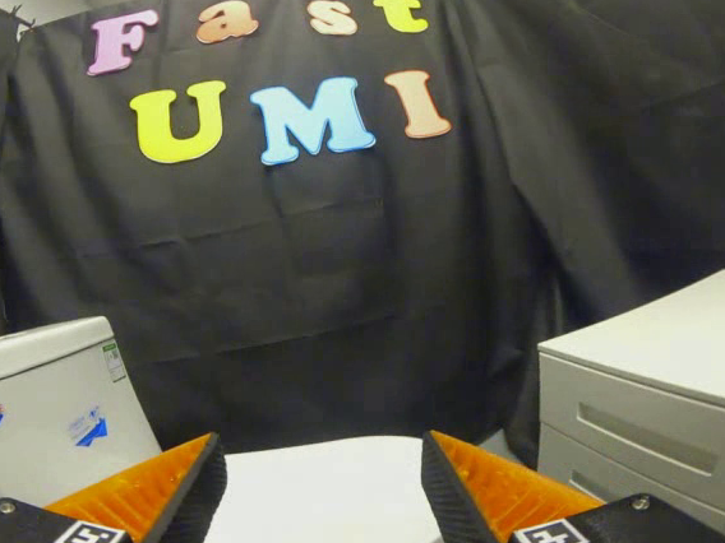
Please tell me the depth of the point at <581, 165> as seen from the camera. Roughly 90.0 cm.
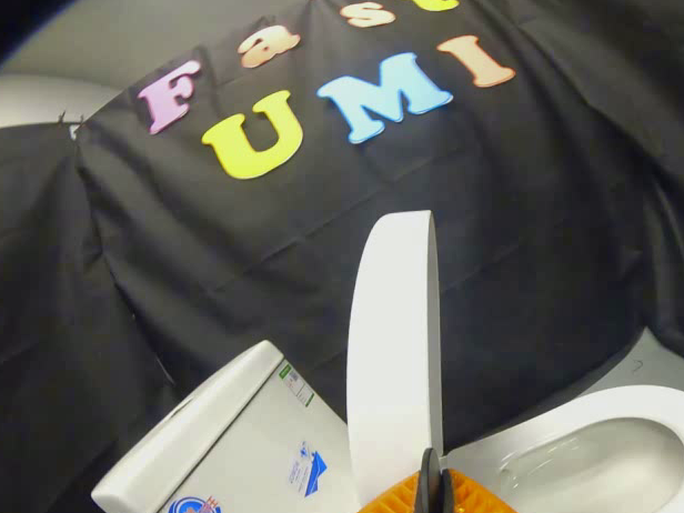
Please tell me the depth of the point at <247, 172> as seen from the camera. Roughly 109.0 cm.
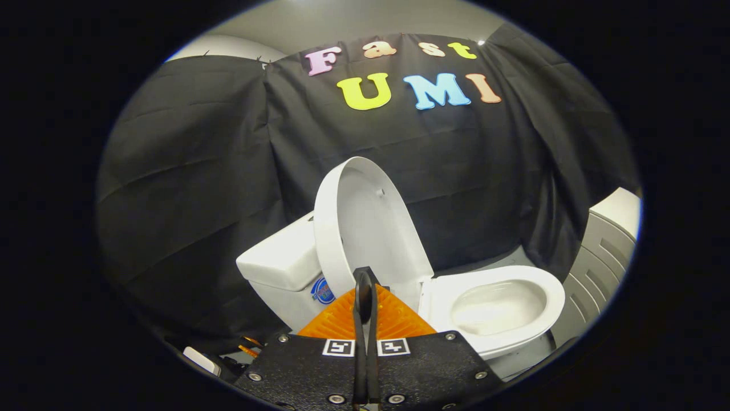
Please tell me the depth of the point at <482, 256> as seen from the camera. Roughly 108.5 cm.
